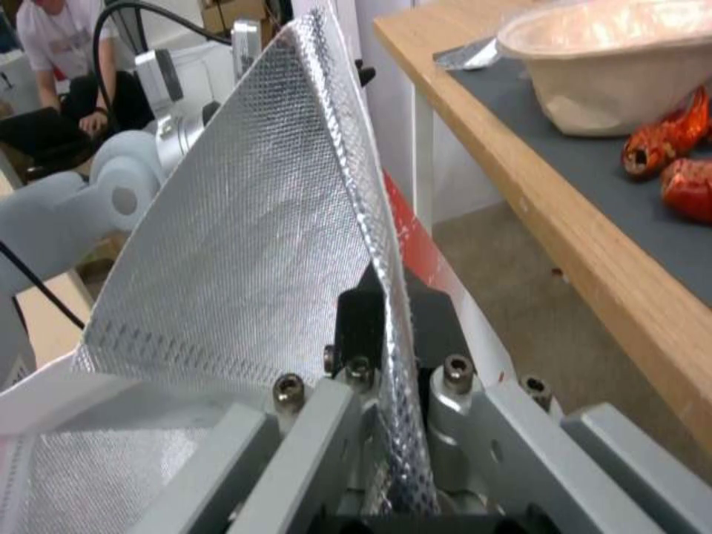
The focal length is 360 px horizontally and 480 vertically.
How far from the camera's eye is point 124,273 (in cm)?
15.6

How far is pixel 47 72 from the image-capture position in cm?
184.8

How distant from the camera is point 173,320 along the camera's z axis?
0.164m

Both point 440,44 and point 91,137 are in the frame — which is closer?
point 440,44

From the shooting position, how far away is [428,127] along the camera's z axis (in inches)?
35.81

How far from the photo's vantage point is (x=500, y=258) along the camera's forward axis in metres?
1.365

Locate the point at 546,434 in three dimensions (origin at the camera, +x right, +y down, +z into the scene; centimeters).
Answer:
(3.8, 2.5, 7.2)

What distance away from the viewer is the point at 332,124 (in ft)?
0.455

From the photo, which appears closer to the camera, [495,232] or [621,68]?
[621,68]

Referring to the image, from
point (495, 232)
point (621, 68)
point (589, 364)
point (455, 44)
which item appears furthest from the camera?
point (495, 232)

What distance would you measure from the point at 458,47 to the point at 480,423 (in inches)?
22.94

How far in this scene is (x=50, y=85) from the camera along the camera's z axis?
6.125ft

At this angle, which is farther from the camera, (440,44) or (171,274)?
(440,44)

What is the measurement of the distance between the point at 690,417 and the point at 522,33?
11.41 inches

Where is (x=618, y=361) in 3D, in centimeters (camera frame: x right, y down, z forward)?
(73.3, 20.0, 100.1)

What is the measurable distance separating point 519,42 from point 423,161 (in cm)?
61.4

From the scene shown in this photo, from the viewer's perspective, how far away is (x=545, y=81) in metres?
0.302

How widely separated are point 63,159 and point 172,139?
1.599m

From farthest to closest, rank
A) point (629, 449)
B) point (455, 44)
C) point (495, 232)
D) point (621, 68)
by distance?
point (495, 232), point (455, 44), point (621, 68), point (629, 449)

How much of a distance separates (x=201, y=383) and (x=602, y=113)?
334mm

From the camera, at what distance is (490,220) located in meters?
1.529

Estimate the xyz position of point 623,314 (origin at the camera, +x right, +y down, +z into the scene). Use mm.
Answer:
(146, 20, 196)

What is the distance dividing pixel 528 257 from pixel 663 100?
1140 mm
